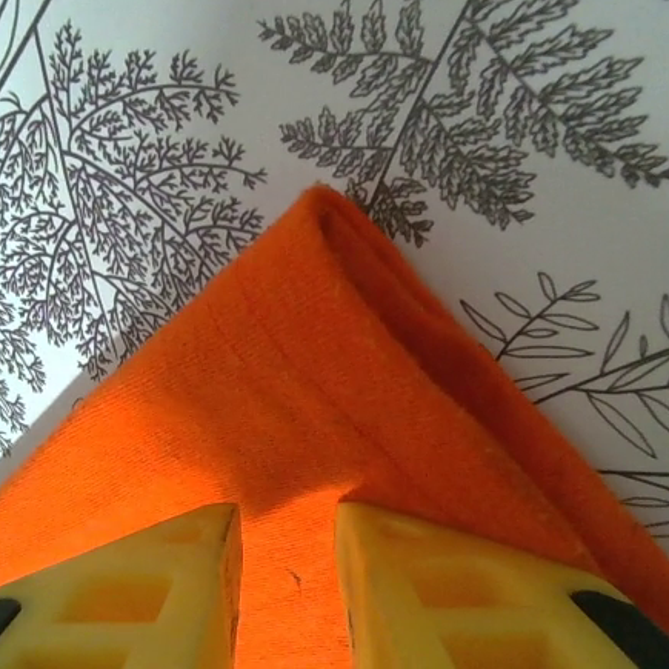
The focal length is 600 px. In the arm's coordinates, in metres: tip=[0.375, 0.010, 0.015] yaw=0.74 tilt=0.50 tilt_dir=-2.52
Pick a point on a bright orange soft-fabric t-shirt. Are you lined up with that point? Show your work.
Bright orange soft-fabric t-shirt: at (314, 383)
Going straight down, the gripper lands at: (293, 528)
Gap right in the image ≈ 0.003 m
Gap up in the image ≈ 0.027 m
Image right, in the arm's axes = (cos(yaw), sin(yaw)) = (cos(0.74), sin(0.74)) = (0.738, 0.674)
Image up, in the arm's axes = (-sin(yaw), cos(yaw)) = (-0.674, 0.738)
Move = gap right * image right + gap up * image up = 0.003 * (0.738, 0.674) + 0.027 * (-0.674, 0.738) = (-0.016, 0.022) m
New position = tip + move = (0.375, 0.010) + (-0.016, 0.022) = (0.359, 0.032) m
Distance to move = sqrt((-0.016)^2 + 0.022^2) = 0.027 m
Lined up (within 0.02 m)? 0.027 >= 0.02, so no
